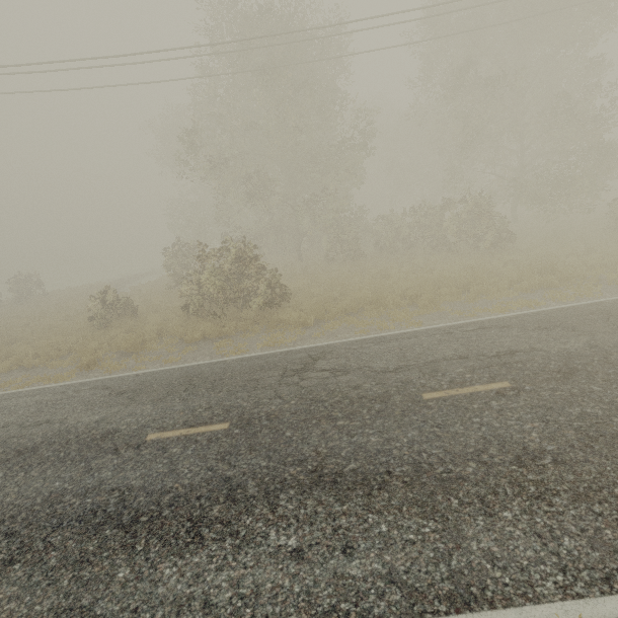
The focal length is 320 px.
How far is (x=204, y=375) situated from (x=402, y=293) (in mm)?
8685

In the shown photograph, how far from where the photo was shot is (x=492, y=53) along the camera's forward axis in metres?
21.3

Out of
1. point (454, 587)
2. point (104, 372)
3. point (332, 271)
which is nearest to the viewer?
point (454, 587)

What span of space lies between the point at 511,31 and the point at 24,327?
111 feet

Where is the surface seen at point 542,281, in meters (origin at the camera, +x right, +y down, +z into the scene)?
(8.65, -1.04, 11.81)

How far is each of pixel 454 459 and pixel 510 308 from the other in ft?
24.3

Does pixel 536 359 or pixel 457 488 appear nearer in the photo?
pixel 457 488

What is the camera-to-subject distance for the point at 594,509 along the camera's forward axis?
13.2 feet

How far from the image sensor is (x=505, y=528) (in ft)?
13.2

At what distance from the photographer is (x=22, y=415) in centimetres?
889

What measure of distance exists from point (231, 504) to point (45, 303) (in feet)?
90.1

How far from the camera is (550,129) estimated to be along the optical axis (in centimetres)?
1937

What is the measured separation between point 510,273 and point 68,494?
15194mm

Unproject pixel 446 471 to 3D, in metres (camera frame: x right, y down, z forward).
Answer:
(2.08, 2.46, 4.90)

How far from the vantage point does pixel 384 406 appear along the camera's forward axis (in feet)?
21.5

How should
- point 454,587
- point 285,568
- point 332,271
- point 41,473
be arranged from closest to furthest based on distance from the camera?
point 454,587, point 285,568, point 41,473, point 332,271

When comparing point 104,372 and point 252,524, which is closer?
point 252,524

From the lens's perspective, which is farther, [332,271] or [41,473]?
[332,271]

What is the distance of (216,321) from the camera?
14.3 meters

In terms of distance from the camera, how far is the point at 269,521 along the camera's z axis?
4.66m

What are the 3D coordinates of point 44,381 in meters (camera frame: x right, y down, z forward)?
(-9.27, 2.53, 11.57)

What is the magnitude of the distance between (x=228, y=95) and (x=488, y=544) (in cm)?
2190

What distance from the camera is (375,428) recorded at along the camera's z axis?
6.02 meters
